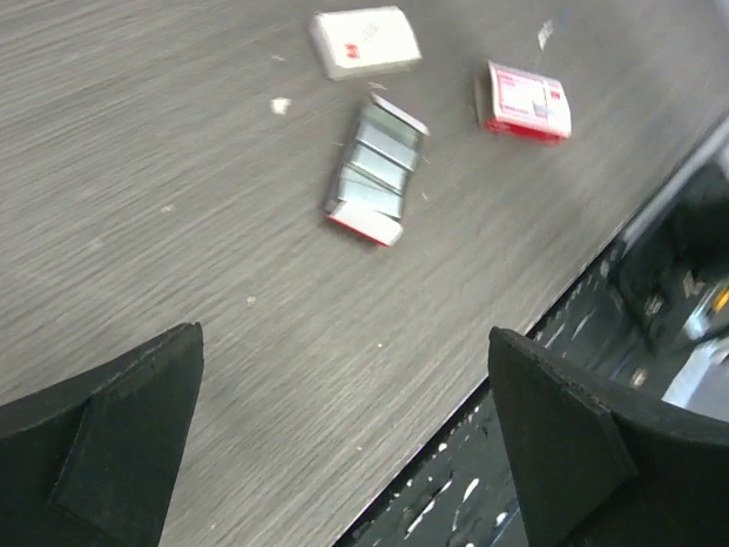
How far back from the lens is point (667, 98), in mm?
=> 453 mm
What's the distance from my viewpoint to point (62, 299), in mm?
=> 202 mm
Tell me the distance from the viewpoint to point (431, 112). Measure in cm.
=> 31.5 cm
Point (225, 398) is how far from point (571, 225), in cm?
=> 26.2 cm
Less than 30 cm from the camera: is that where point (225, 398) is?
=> yes
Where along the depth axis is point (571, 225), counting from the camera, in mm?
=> 359 mm
